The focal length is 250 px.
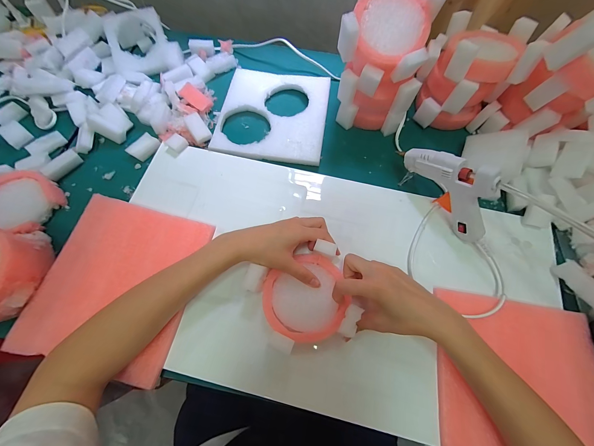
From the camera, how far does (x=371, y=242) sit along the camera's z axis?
347mm

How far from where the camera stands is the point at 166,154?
39.8 centimetres

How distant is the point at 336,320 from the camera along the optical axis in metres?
0.292

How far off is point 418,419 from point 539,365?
149mm

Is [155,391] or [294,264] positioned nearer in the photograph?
[294,264]

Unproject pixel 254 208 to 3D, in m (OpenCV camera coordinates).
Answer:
(-0.064, -0.021, 0.376)

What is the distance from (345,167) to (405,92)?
0.130 m

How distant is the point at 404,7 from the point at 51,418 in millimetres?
555

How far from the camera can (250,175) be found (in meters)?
0.387

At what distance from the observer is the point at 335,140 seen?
42.5cm

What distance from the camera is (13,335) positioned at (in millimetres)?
283

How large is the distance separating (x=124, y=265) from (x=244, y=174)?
0.200 meters

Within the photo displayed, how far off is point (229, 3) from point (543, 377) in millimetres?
841

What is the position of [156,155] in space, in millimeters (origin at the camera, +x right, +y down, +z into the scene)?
(-222, -107, 400)

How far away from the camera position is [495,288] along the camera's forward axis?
323 mm

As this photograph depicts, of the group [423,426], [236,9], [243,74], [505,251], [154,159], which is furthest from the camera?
[236,9]

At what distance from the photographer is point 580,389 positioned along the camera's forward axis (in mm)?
275

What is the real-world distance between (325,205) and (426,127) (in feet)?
0.768

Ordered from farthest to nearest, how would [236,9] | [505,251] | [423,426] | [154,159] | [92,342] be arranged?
[236,9] → [154,159] → [505,251] → [423,426] → [92,342]

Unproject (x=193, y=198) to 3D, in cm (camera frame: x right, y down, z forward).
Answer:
(-15.1, -3.5, 36.8)

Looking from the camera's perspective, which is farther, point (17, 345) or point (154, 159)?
point (154, 159)

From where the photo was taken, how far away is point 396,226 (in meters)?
0.357

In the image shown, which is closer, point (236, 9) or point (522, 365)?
point (522, 365)
